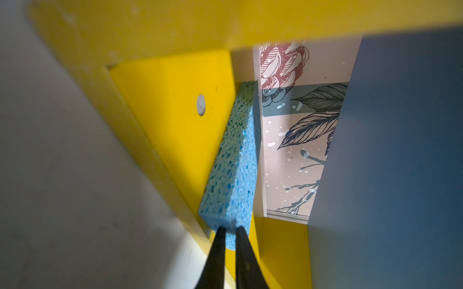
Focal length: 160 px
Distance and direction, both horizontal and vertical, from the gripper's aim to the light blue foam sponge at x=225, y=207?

The in-plane displacement between the gripper axis and the light blue foam sponge at x=225, y=207 amounts to 0.2 centimeters left and 2.3 centimeters up.

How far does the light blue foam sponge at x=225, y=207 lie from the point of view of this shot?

Measured from the camera, the light blue foam sponge at x=225, y=207 is 8.1 centimeters away.

